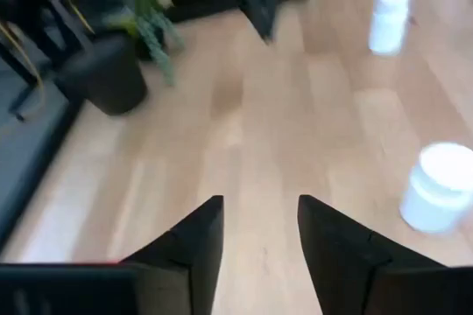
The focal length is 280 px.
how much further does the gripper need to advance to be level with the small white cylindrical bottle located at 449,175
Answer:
around 0.07 m
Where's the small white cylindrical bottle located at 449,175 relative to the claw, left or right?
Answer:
right
